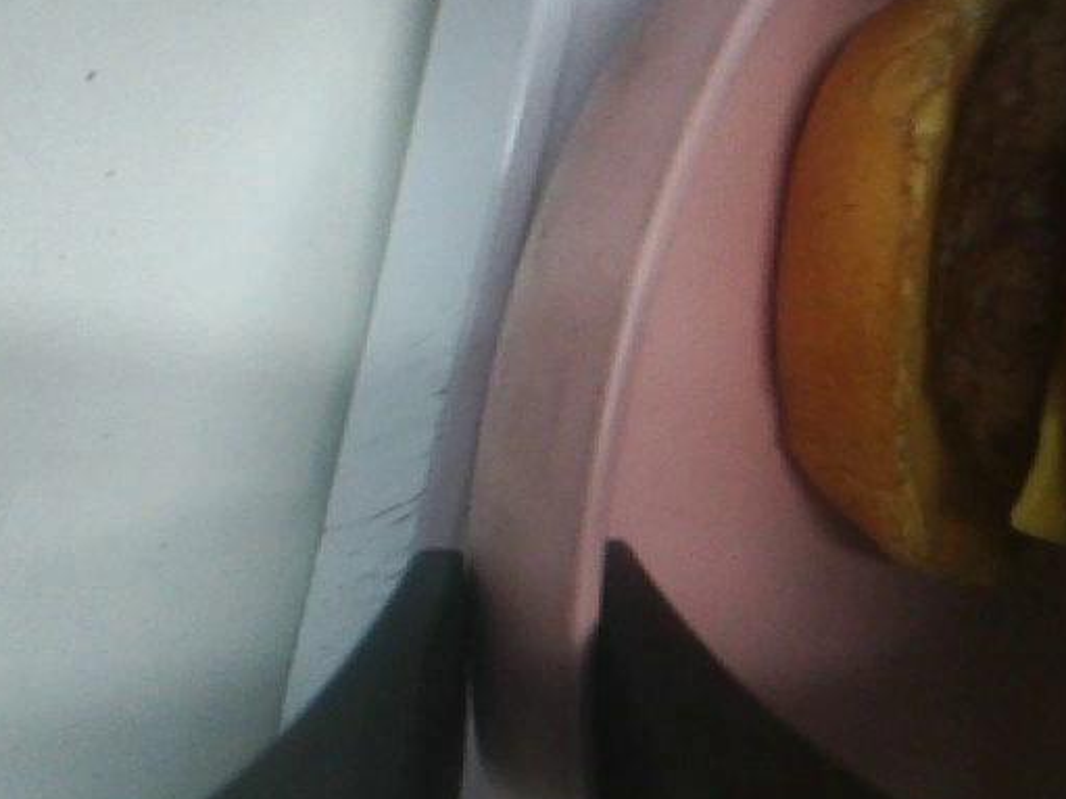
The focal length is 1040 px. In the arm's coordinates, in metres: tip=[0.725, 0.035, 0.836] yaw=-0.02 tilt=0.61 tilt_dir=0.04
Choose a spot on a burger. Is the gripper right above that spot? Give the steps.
Burger: at (927, 282)
Going straight down, the gripper lands at: (224, 396)
Offset right in the image ≈ 0.065 m
Offset up in the image ≈ 0.031 m
Image right, in the arm's axes = (cos(yaw), sin(yaw)) = (cos(-0.02), sin(-0.02)) = (1.000, -0.020)
Image up, in the arm's axes = (-sin(yaw), cos(yaw)) = (0.020, 1.000)
Move = offset right * image right + offset up * image up = 0.065 * (1.000, -0.020) + 0.031 * (0.020, 1.000) = (0.066, 0.030) m
New position = tip + move = (0.725, 0.035) + (0.066, 0.030) = (0.791, 0.065) m
Distance to move = sqrt(0.066^2 + 0.030^2) = 0.072 m
Lined up (within 0.02 m)? 0.072 >= 0.02, so no
